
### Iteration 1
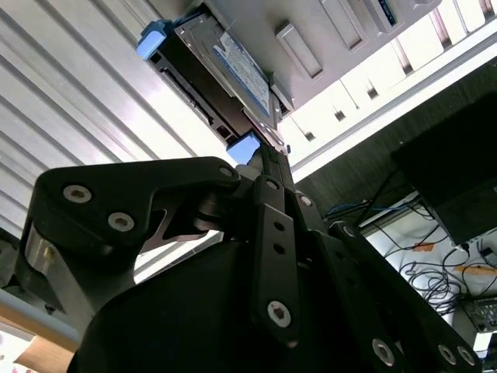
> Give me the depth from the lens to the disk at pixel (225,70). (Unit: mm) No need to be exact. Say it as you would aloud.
one hundred eighty-six millimetres
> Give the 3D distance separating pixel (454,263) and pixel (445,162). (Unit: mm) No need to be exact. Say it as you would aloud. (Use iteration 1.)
six hundred six millimetres

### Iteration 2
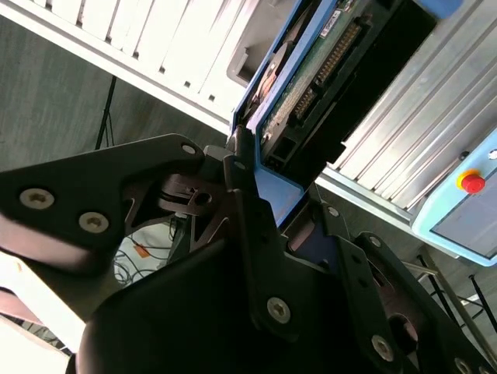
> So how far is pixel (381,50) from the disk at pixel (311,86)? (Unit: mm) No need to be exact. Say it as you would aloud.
twenty-eight millimetres
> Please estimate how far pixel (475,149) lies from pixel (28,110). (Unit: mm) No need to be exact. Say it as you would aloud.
one thousand five hundred sixty-two millimetres

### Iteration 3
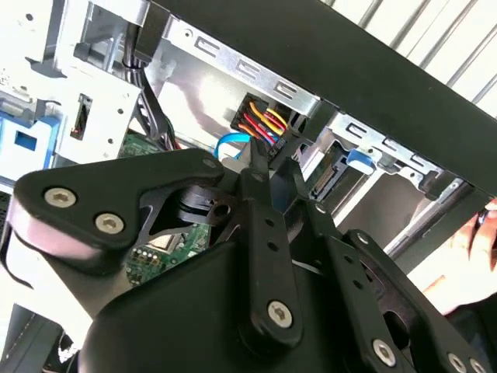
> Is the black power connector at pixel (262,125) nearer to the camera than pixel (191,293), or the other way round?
pixel (191,293)
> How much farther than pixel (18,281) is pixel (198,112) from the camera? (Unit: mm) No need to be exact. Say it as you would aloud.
two hundred sixty-four millimetres
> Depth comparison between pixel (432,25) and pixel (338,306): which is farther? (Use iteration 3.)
pixel (432,25)
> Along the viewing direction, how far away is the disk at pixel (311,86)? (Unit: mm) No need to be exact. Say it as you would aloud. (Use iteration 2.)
one hundred twenty-one millimetres
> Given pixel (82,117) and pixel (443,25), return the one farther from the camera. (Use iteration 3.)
pixel (443,25)
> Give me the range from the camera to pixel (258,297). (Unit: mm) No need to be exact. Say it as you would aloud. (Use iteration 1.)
sixty-seven millimetres
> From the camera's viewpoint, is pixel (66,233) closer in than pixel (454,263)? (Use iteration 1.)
yes
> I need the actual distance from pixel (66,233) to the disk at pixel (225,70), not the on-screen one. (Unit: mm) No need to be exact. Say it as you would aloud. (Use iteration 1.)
one hundred forty-three millimetres
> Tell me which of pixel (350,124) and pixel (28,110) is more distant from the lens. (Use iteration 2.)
pixel (28,110)
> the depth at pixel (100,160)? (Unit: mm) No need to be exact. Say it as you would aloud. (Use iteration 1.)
three hundred seventy-one millimetres
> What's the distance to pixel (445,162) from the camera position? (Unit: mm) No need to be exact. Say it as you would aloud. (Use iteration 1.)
one thousand sixty millimetres
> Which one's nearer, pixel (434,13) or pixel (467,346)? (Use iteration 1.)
pixel (467,346)
